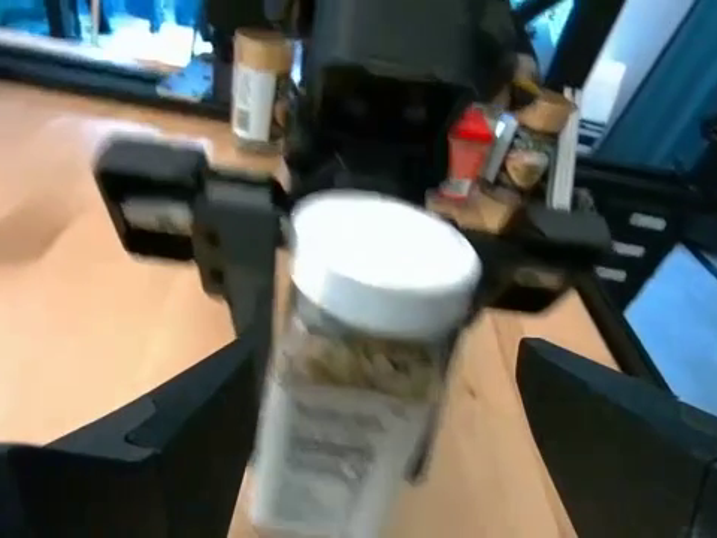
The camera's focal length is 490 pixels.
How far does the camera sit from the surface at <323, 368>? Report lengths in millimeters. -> Approximately 106 millimeters.
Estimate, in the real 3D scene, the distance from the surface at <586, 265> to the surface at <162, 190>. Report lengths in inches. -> Approximately 6.1 inches.
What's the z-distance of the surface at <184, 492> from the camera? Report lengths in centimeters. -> Approximately 6.5 centimeters.
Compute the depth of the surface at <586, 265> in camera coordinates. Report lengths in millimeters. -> Approximately 181 millimeters.
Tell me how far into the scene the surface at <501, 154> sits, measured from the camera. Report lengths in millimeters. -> Approximately 505 millimeters.
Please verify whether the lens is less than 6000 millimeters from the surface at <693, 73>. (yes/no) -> Yes.
